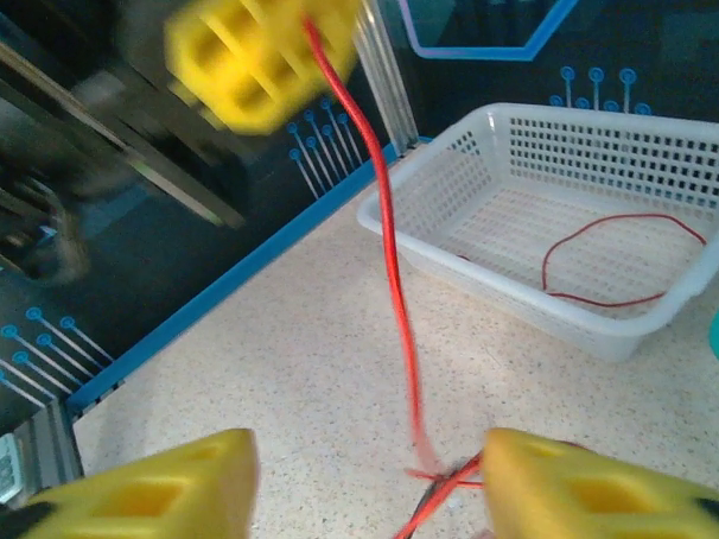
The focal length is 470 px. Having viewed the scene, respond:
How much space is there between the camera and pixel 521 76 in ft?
2.044

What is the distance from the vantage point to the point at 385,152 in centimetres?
87.9

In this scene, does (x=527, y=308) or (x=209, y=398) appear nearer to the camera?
(x=527, y=308)

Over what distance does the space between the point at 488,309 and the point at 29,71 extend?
461 millimetres

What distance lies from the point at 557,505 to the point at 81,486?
0.226 ft

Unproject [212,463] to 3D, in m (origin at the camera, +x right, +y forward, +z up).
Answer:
(-0.024, 0.075, -0.032)

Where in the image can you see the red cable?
[390,228]

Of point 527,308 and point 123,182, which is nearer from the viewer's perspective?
point 123,182

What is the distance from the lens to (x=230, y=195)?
0.565 ft

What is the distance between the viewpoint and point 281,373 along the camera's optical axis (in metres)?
0.557

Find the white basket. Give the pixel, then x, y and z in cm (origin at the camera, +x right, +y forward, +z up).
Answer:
(646, 145), at (30.0, 48.3, 13.0)

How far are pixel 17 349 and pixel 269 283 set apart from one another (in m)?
0.355

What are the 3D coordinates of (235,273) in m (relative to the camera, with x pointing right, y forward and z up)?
(-0.204, 0.767, -0.007)

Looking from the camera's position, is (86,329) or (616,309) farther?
(86,329)

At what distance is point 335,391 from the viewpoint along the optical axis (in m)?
0.508

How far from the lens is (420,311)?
0.546 m

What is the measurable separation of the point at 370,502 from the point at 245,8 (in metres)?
0.397

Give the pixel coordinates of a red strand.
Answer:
[622, 216]

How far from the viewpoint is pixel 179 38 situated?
0.394 feet

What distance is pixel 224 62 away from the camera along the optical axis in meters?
0.127
